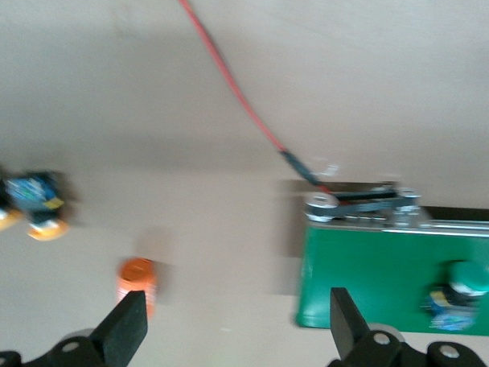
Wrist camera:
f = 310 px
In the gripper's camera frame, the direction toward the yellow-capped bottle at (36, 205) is up.
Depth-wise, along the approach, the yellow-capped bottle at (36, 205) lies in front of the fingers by 19.7 centimeters.
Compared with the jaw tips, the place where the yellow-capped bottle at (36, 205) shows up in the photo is higher.
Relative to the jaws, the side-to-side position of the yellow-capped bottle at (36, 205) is 25.0 centimeters left.
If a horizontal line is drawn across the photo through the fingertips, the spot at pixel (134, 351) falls below it.
